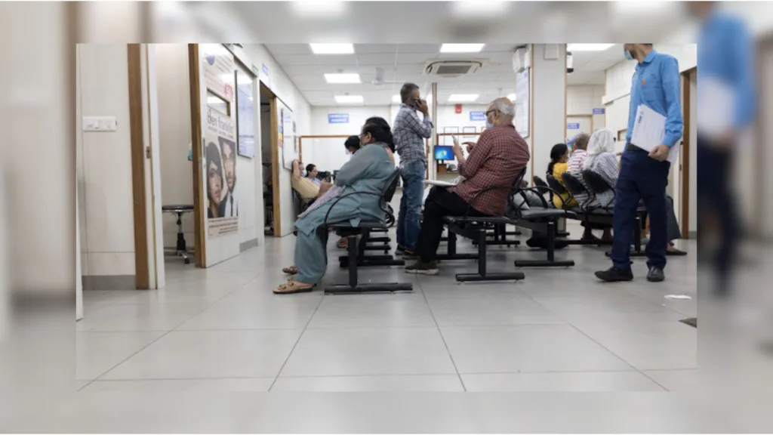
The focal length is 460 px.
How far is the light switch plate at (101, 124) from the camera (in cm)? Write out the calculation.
Edge pixels: (82, 123), (117, 123)
True size ≈ 21.9 cm
Apparent size = 117 - 82 = 35 px
Distance = focal length · true size / apparent size = 460 · 21.9 / 35 = 287.8 cm
